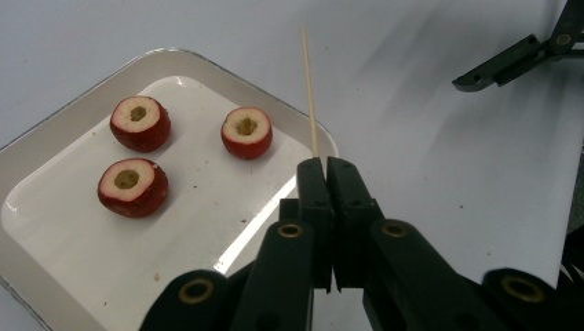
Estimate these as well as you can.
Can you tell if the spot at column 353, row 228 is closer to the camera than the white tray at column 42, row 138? yes
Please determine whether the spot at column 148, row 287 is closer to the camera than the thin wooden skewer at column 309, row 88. yes
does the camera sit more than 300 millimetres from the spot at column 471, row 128 no
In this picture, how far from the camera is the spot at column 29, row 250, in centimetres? 14.6 centimetres
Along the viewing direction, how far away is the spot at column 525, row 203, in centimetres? 17.5 centimetres
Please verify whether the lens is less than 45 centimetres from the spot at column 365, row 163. yes
